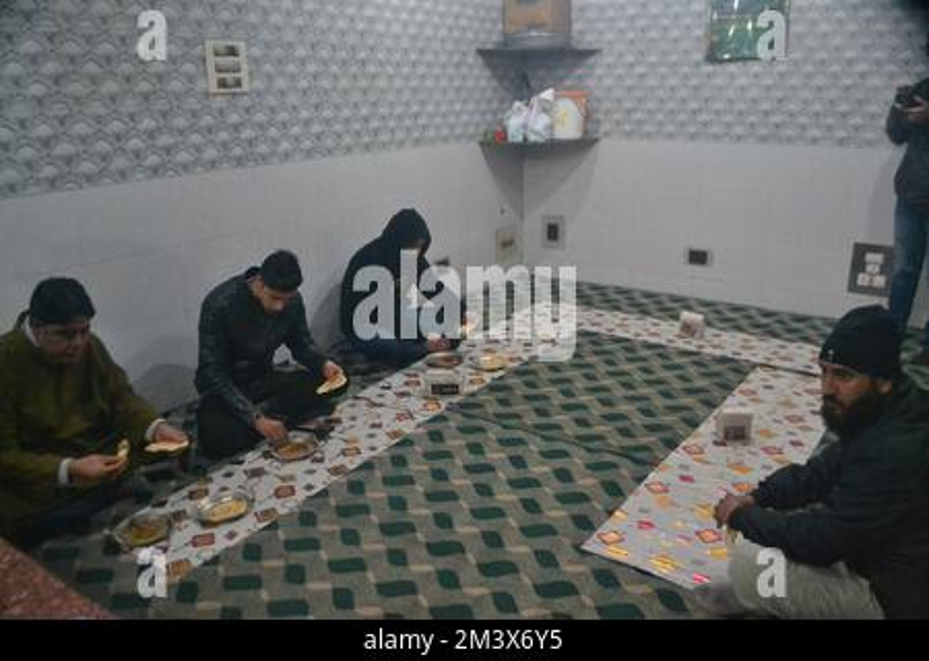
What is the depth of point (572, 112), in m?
5.05
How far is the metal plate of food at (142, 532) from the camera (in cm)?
249.4
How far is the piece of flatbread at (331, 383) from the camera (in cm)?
330.9
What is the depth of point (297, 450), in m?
3.04
